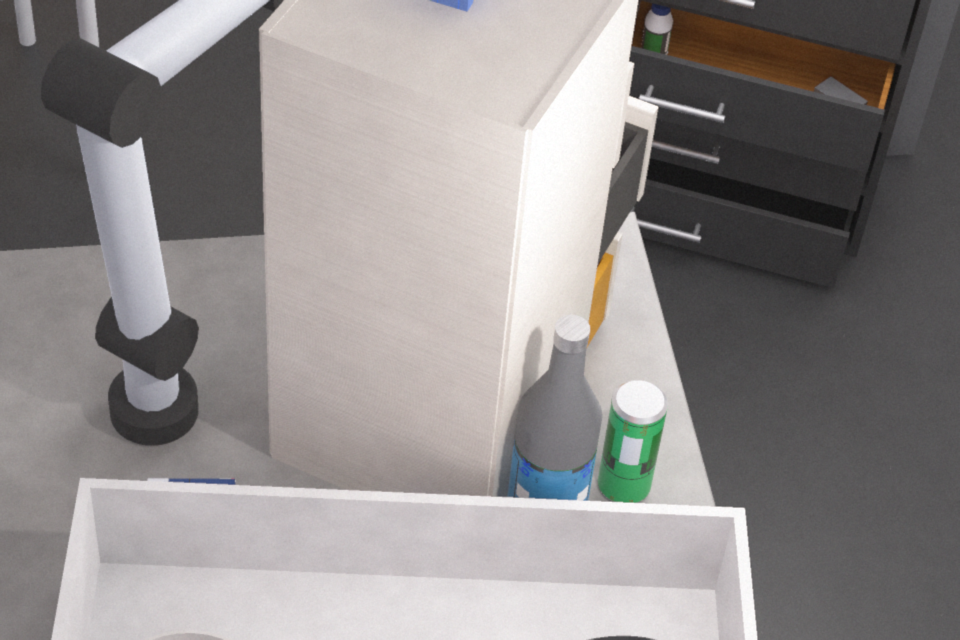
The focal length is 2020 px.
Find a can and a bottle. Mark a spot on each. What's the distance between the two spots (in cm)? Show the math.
Can: at (632, 441), depth ~ 190.2 cm
Bottle: at (558, 424), depth ~ 177.8 cm
Difference across the image ~ 7.8 cm
Depth difference = 190.2 - 177.8 = 12.4 cm
Straight-line distance = sqrt(difference across the image**2 + depth difference**2) = sqrt(7.8**2 + 12.4**2) = 14.6 cm
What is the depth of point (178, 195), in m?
3.351
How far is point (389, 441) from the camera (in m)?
1.884
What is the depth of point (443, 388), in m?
1.792
